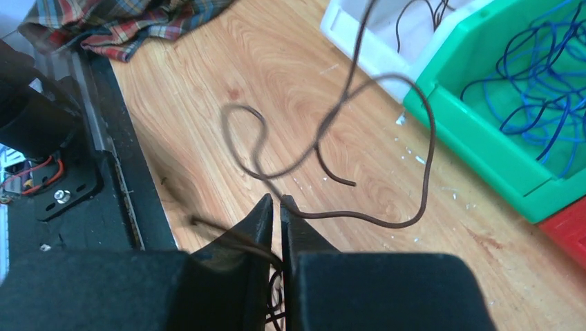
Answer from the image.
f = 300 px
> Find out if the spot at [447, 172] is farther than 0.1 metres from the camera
yes
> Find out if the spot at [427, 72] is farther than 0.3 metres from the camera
no
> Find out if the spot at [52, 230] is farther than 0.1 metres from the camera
yes
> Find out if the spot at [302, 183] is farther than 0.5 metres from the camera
no
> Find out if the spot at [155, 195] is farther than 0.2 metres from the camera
yes
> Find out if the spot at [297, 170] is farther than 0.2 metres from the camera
yes
